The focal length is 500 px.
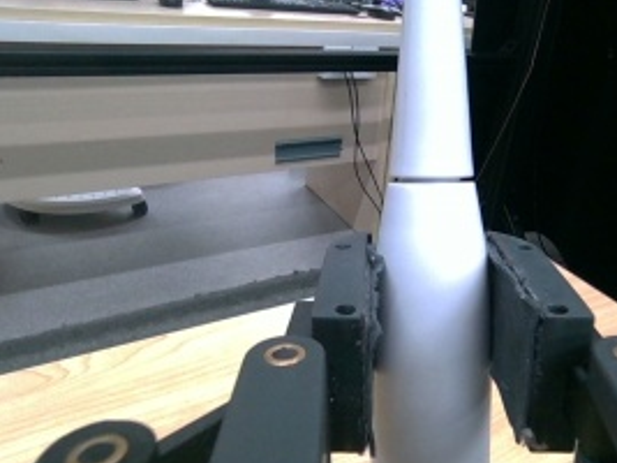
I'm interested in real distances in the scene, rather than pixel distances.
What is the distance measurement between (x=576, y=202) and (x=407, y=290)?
133.4 cm

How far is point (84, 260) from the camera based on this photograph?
1.593 m

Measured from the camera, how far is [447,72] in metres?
0.097

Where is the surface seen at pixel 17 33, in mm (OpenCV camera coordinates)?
(-501, -344, 960)

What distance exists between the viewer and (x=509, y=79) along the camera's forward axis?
4.086ft

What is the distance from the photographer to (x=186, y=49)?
97.3 cm

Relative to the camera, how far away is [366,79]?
4.826 feet

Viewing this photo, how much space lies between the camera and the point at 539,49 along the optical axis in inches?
46.16

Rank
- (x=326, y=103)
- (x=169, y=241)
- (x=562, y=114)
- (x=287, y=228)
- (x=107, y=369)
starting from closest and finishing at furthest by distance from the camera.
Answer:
1. (x=107, y=369)
2. (x=562, y=114)
3. (x=326, y=103)
4. (x=169, y=241)
5. (x=287, y=228)

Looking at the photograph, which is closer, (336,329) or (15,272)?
(336,329)

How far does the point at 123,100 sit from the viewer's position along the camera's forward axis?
123.7 cm

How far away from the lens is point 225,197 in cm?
199.9

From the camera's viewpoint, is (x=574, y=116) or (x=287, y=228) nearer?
(x=574, y=116)

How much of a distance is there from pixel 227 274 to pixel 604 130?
110.1 centimetres

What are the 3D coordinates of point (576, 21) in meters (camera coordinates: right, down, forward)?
(0.649, -0.508, 1.148)

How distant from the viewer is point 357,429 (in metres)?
0.079

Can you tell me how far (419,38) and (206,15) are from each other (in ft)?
4.185

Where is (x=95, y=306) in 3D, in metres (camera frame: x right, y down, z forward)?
(-0.550, 0.200, 1.397)

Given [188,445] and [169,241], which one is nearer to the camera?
[188,445]

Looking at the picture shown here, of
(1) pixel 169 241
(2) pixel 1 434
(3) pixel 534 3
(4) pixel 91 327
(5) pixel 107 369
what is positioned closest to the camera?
(2) pixel 1 434

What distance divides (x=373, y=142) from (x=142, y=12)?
722 millimetres

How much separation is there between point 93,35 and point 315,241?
37.02 inches
